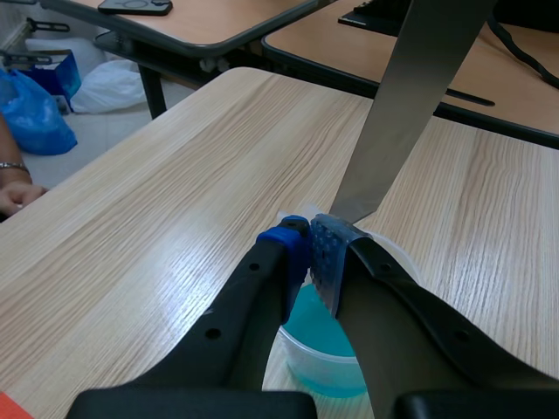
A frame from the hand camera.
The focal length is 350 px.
The point at x=11, y=248 is at a depth of thirty-two centimetres.
distance from the point at x=210, y=48 to the point at x=300, y=16 is roughly thirty-four centimetres
Out of the point at x=544, y=243 and the point at x=163, y=337, the one further from the camera is the point at x=544, y=243.
In the real scene, the point at x=11, y=248 and the point at x=88, y=381 are separated by seventeen centimetres, point to point.
The vector from the point at x=544, y=243 to the point at x=494, y=223 has a length of five centimetres.
